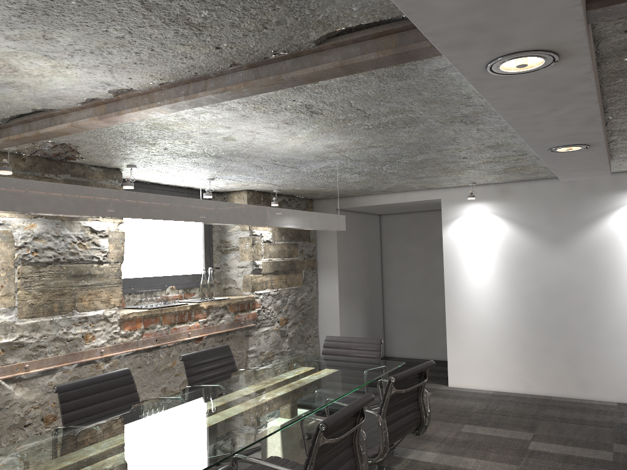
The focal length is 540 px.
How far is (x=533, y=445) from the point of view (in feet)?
13.2

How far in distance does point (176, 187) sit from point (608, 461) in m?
4.11

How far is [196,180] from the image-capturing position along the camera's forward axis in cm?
477

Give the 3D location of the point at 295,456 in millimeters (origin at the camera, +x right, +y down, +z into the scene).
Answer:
(-102, 1255, 3070)

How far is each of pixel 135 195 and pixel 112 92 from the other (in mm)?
437

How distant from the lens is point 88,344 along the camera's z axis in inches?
149

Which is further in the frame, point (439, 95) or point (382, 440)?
point (382, 440)

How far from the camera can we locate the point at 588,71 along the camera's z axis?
1732 mm

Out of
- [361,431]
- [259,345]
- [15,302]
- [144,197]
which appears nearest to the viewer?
[144,197]

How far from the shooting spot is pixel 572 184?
5.29 meters

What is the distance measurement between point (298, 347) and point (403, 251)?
2.25m

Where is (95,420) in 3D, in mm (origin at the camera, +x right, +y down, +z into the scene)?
(-1022, 872, 2549)

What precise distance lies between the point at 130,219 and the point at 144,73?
1.99ft

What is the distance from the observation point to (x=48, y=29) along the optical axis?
1618mm

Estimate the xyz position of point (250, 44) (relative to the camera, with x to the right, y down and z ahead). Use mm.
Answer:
(-206, -625, 1778)

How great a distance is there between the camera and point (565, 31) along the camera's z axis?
1.41 m

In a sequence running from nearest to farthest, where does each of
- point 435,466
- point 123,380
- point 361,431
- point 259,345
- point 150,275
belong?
point 361,431, point 123,380, point 435,466, point 150,275, point 259,345

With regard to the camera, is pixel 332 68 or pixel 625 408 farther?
pixel 625 408

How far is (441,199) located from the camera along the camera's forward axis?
5.92 metres

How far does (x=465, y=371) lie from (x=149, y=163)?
3891 mm

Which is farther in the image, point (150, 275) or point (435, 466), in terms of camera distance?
point (150, 275)

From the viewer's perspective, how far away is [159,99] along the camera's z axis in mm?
2205

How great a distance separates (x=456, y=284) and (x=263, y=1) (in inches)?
189
